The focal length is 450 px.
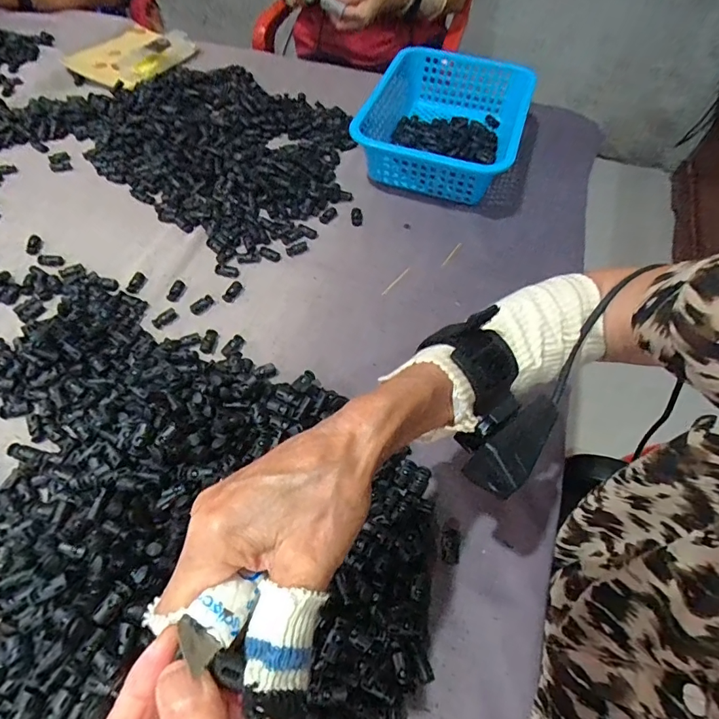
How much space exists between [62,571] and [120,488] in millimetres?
68

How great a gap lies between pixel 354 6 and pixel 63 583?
933 mm

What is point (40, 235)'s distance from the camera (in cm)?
58.1

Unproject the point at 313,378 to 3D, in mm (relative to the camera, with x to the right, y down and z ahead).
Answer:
(-47, 20, 462)

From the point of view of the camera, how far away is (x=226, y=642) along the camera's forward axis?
16.4 cm

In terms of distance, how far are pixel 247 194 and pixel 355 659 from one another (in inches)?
21.87

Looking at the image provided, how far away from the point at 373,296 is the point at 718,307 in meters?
0.361

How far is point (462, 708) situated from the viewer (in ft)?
1.068

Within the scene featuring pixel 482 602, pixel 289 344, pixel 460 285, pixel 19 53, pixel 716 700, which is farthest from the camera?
pixel 19 53

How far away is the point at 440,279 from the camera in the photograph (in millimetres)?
560

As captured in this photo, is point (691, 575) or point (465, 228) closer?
point (691, 575)

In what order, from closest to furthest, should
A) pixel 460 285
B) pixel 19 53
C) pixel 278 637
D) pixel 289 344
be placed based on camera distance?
pixel 278 637 → pixel 289 344 → pixel 460 285 → pixel 19 53

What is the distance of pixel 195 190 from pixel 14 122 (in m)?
0.343

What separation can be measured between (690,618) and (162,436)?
37.6 centimetres

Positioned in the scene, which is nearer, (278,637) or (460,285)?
(278,637)

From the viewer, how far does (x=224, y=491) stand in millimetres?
191

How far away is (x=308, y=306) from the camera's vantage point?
533mm

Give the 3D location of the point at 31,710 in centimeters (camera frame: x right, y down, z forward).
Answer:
(-21.3, 22.8, 29.1)

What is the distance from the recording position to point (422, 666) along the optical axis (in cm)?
33.0

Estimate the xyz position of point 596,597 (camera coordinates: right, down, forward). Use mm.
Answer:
(156, 156, 293)

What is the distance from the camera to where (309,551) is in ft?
0.566

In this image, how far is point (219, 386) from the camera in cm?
42.9

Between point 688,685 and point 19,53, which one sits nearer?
point 688,685
